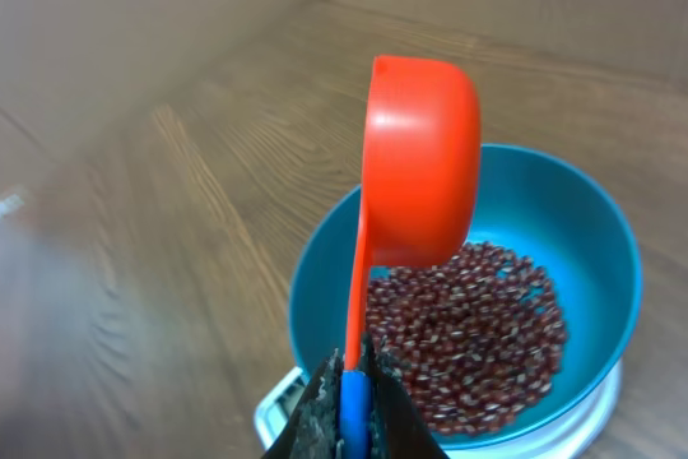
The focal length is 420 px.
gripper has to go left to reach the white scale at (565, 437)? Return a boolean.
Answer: False
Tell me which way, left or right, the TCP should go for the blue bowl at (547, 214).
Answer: Confirmed: right.
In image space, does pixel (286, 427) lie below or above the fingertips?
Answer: In the picture, pixel (286, 427) is below the fingertips.
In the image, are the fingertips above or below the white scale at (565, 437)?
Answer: The fingertips appear above the white scale at (565, 437) in the image.
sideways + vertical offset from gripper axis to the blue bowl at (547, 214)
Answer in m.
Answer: In the end effector's frame, pointing the fingers straight at the blue bowl at (547, 214) calls for a shift of 0.103 m to the right and 0.021 m down.
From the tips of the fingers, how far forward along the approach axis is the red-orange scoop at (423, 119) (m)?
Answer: Around 0.029 m forward.
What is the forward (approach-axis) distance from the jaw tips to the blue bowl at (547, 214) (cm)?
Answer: It's 14.9 cm.
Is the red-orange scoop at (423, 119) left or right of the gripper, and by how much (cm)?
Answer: For the red-orange scoop at (423, 119): 1.3 cm to the right.
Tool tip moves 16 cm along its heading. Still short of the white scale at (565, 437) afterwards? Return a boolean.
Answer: False
